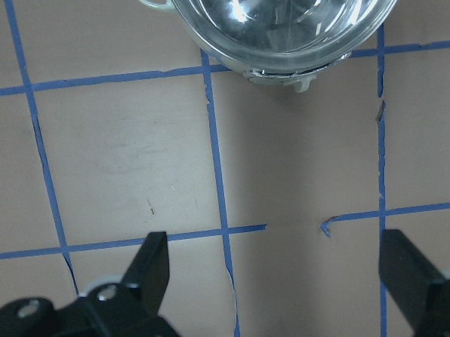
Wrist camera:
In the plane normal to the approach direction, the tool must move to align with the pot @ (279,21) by 2cm to the right and 14cm up.
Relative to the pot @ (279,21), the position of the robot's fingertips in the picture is lower.
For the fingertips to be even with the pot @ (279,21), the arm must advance 31cm.
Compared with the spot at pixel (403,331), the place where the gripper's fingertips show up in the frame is higher.
